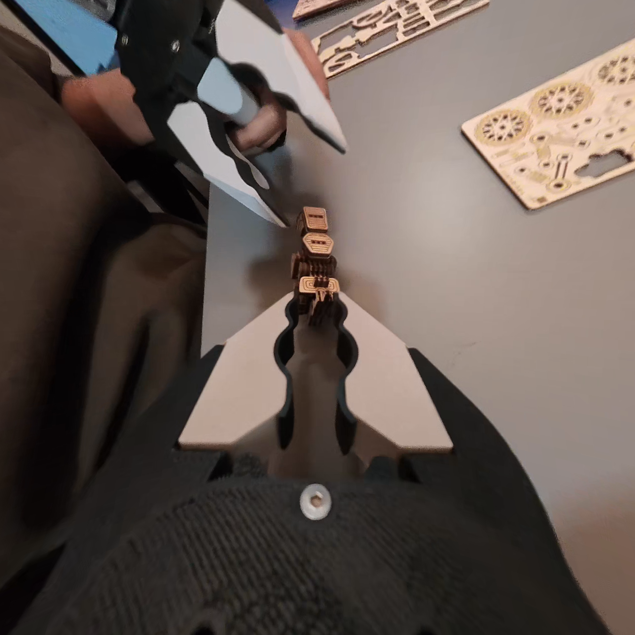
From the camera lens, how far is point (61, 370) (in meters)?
0.149

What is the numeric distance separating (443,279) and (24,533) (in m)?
0.256

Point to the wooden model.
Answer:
(314, 261)

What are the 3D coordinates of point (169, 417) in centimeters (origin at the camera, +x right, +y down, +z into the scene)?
(-3.9, 2.6, 6.9)

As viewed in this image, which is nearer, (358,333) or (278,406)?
(278,406)

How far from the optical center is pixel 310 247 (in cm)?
15.5

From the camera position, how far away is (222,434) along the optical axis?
0.215ft

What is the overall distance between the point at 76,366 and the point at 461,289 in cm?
23.1

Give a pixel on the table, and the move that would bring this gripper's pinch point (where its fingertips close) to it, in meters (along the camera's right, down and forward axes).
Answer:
(446, 292), offset (0.078, -0.001, 0.008)

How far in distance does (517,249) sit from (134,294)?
251mm

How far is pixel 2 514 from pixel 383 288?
222mm

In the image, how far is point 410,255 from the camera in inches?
6.97

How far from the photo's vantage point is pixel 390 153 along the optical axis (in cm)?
21.5

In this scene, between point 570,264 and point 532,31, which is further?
point 532,31

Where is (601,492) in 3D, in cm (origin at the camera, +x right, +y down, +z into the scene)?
(11.7, 7.2, 11.0)

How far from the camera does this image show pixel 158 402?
0.073m

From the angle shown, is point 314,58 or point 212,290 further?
point 212,290

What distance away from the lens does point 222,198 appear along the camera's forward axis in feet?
0.881

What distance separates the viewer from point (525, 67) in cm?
20.0
